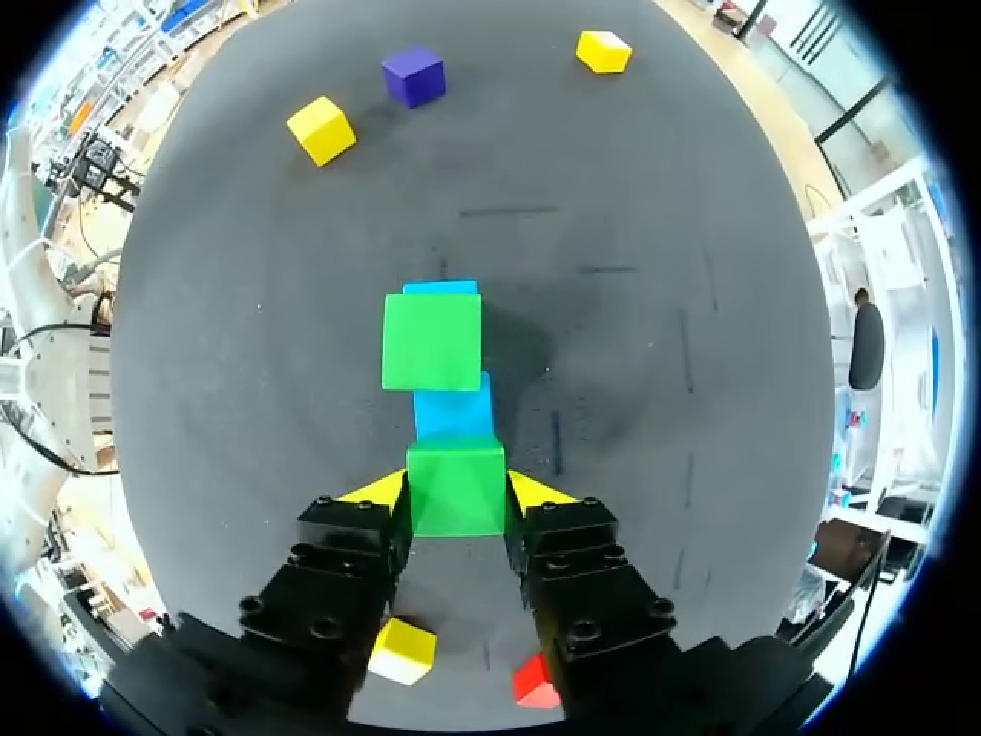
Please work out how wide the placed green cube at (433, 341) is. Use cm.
around 3.0 centimetres
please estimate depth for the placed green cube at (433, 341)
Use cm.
around 9.7 centimetres
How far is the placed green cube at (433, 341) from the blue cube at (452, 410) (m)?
around 0.038 metres
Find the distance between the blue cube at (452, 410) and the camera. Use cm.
around 12.5 centimetres
